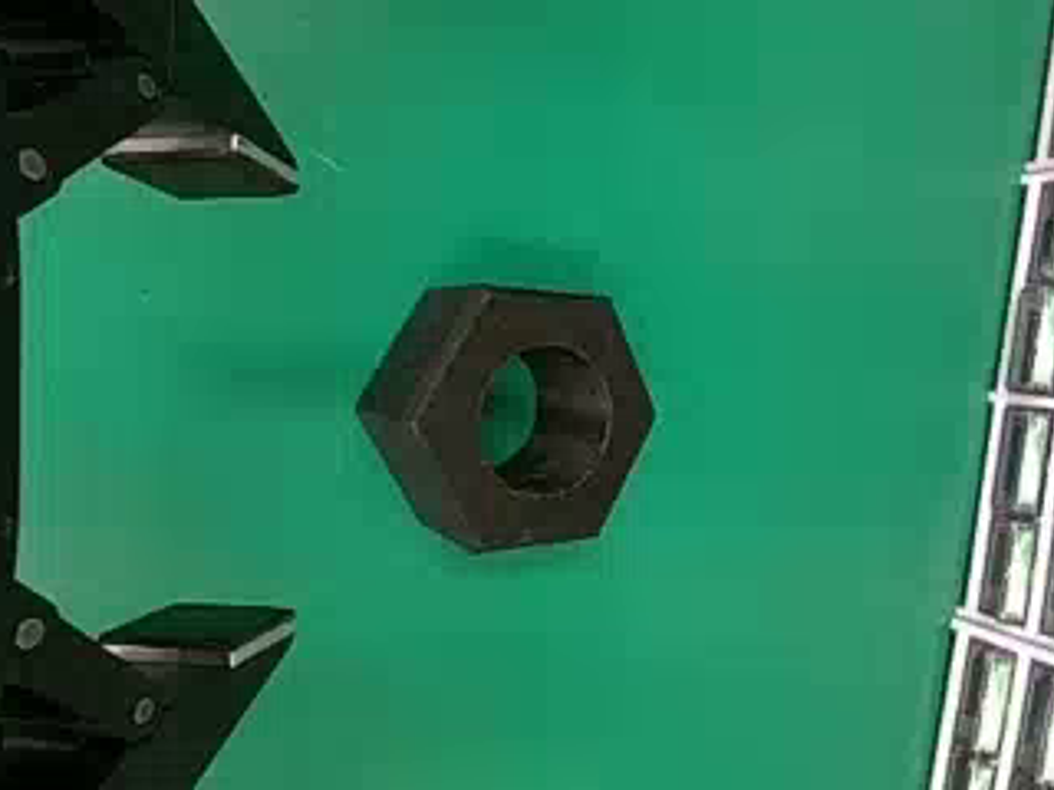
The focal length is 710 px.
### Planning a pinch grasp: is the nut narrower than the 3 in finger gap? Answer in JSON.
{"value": false}

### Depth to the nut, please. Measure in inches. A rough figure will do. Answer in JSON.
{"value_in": 9}

